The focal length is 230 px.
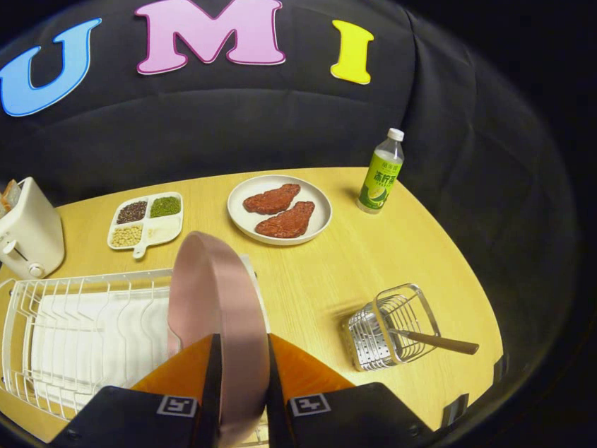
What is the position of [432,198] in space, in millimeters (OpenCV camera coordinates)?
(557, -128, 830)

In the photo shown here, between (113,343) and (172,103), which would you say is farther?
(172,103)

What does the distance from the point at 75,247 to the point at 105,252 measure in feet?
0.296

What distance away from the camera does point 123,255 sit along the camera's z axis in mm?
313

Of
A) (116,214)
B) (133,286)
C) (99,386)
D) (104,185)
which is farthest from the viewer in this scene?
(104,185)

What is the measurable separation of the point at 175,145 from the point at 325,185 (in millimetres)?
385

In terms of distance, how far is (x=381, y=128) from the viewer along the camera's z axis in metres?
0.713

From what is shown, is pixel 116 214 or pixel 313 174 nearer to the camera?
pixel 116 214

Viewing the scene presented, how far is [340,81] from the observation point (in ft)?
1.720

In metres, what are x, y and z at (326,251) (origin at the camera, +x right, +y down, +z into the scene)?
(0.050, 0.054, 0.400)

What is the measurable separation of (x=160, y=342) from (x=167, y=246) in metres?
0.191

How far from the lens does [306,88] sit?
513mm

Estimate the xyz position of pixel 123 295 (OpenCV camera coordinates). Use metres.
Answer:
(-0.244, 0.115, 0.245)

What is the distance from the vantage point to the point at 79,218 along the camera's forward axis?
0.355 meters

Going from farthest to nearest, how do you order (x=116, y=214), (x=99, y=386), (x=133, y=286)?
(x=116, y=214) > (x=133, y=286) > (x=99, y=386)

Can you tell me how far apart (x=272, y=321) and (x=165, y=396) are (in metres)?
0.248

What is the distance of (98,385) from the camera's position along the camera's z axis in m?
0.133

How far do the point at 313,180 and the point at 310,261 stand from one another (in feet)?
0.895

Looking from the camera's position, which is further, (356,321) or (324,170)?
(324,170)

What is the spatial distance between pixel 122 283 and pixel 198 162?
1.337ft

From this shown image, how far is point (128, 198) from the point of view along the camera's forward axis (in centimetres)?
42.8

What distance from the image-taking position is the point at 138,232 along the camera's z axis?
34.1 cm

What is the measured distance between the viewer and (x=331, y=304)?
321 mm
